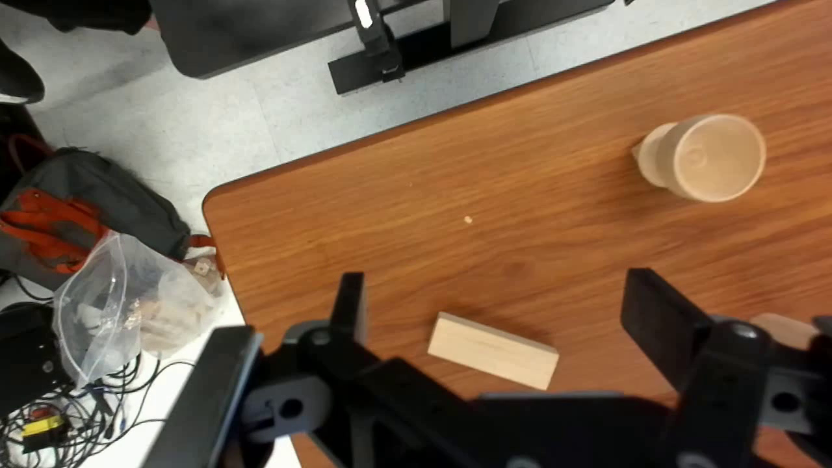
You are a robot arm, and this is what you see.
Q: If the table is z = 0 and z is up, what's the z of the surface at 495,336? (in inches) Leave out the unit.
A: 0.8
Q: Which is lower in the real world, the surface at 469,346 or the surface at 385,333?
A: surface at 385,333
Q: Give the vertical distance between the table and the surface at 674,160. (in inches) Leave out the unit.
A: 3.3
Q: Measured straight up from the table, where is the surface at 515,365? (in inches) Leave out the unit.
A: 0.9
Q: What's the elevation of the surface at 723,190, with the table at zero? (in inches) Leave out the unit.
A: 2.8
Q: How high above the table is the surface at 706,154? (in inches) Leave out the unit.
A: 3.0
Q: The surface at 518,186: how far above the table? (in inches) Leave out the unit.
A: 0.0
